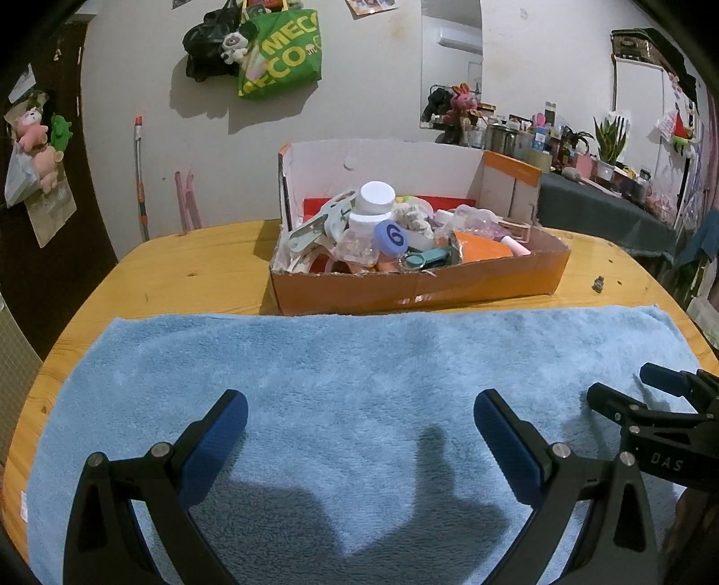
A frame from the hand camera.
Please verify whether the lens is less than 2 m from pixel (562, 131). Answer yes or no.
yes
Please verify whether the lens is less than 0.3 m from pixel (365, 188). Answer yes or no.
yes
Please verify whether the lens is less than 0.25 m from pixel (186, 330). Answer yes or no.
yes
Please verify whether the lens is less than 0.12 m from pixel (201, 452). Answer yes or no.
yes
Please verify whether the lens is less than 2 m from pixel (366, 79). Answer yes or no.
yes
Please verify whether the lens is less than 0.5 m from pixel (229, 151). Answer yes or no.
no
